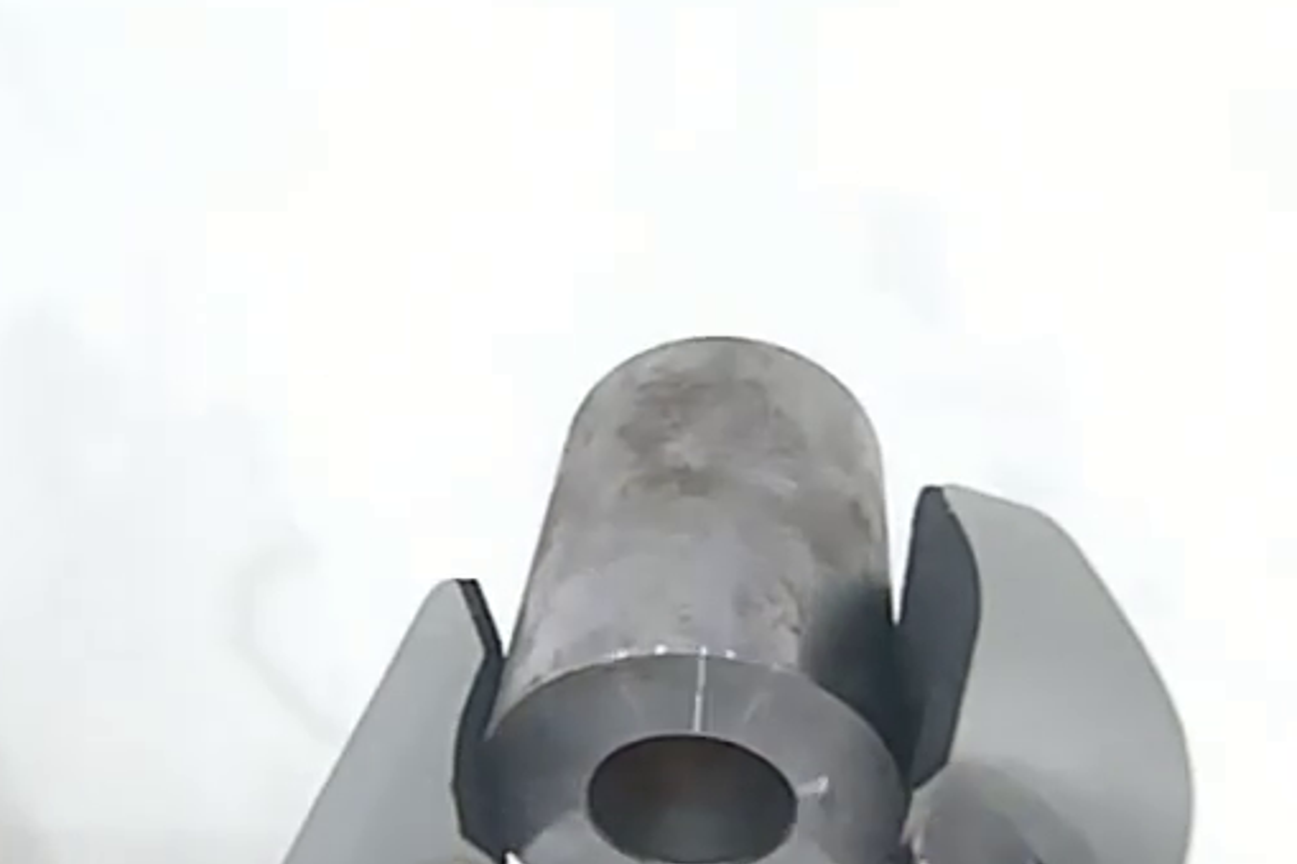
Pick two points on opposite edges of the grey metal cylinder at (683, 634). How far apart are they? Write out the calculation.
Physical span ≈ 3.2 cm
Edges: (512, 644), (891, 623)
Span in pixels = √((891 − 512)² + (644 − 623)²) = 380 px
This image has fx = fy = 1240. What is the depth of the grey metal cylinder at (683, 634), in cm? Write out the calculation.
Distance = focal length × physical span ÷ span in pixels = 1240 × 3.2 ÷ 380 = 10.4 cm
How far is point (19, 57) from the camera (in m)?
0.233
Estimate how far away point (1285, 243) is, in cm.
20.4
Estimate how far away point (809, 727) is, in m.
0.099
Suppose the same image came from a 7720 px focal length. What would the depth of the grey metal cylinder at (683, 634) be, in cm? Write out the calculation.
Distance = focal length × physical span ÷ span in pixels = 7720 × 3.2 ÷ 380 = 65.0 cm
